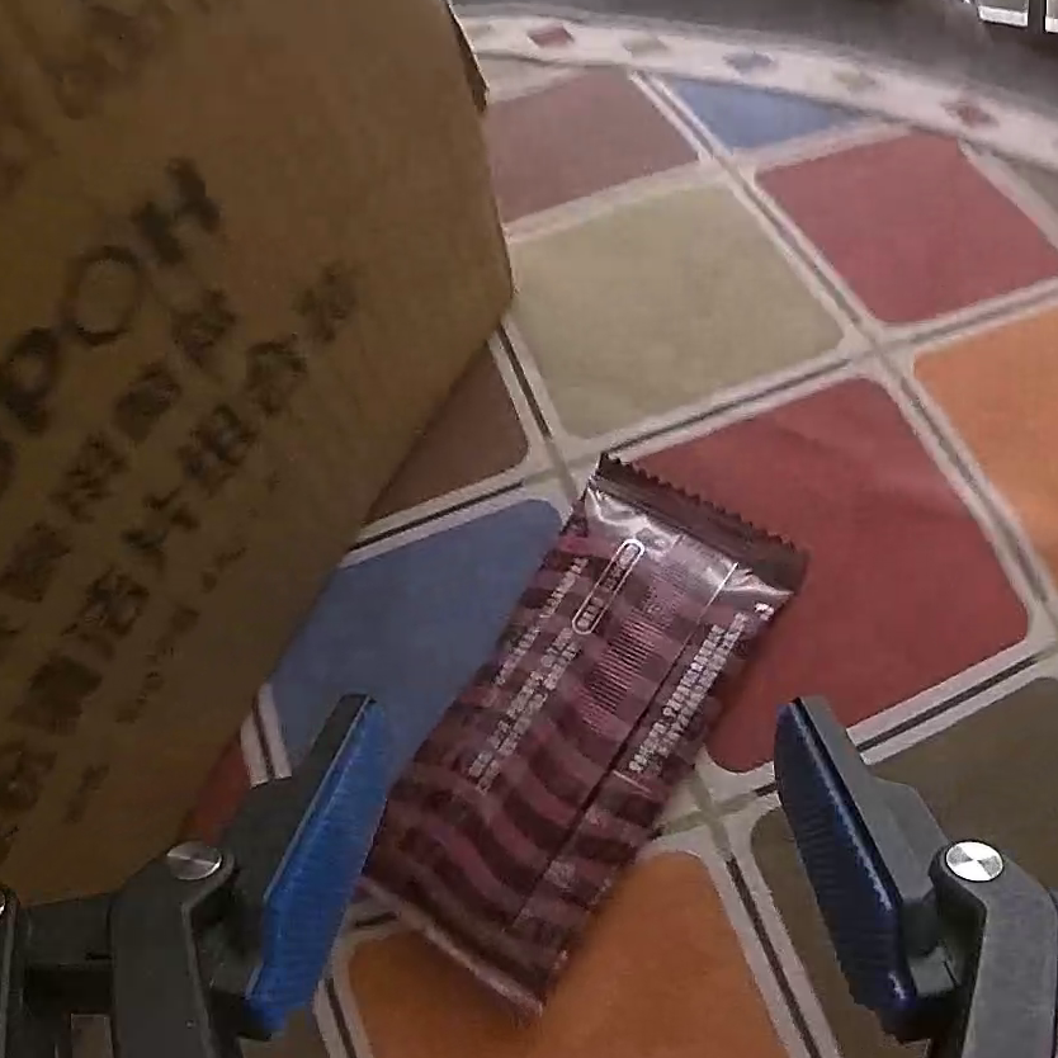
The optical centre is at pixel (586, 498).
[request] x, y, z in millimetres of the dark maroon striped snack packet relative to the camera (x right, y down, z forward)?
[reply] (-8, 47, 123)
